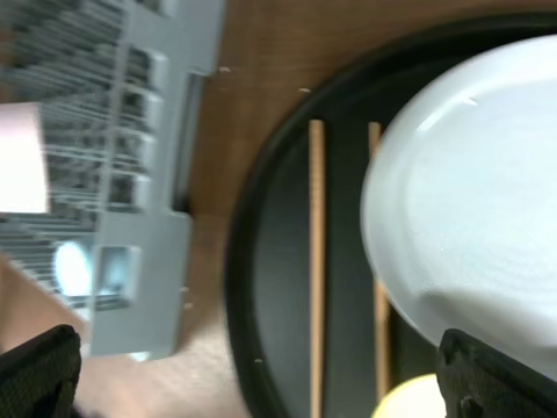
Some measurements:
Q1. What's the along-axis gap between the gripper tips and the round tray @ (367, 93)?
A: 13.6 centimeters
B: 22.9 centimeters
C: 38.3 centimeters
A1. B

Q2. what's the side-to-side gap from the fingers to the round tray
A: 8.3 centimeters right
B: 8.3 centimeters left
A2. A

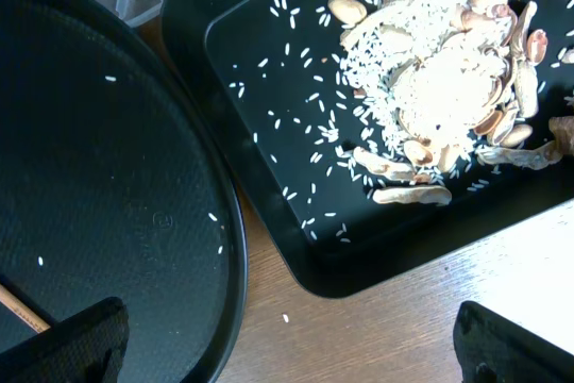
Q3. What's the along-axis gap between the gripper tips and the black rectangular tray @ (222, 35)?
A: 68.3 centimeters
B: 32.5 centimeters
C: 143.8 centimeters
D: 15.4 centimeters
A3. D

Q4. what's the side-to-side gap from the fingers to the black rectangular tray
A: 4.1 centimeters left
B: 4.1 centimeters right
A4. A

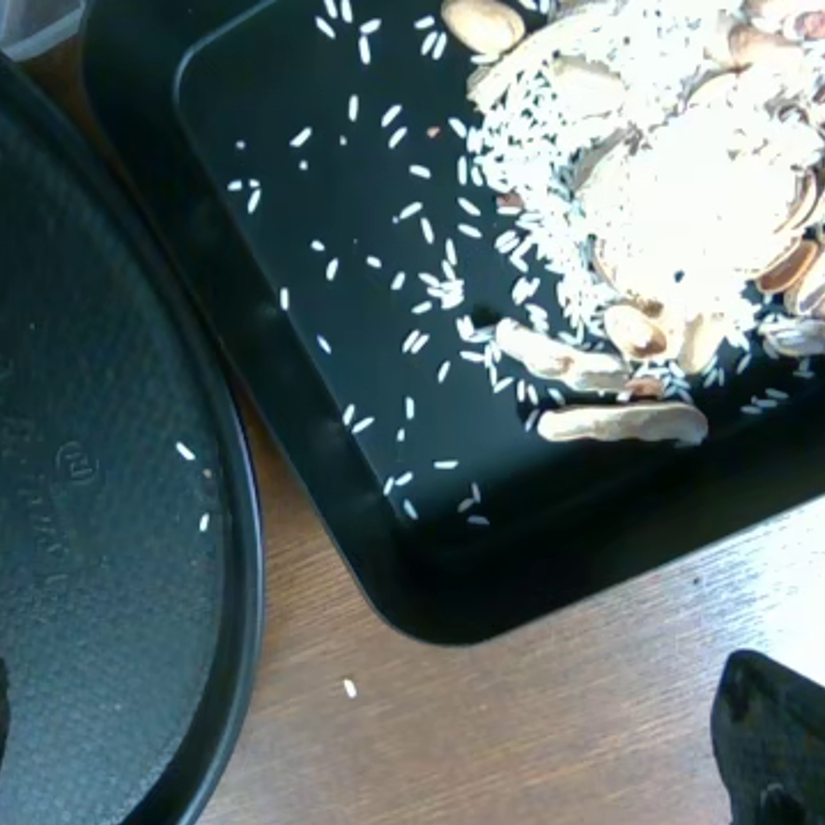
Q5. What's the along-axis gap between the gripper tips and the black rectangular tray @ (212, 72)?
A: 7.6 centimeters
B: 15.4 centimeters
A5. B

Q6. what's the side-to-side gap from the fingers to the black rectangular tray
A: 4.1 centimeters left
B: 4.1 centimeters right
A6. A

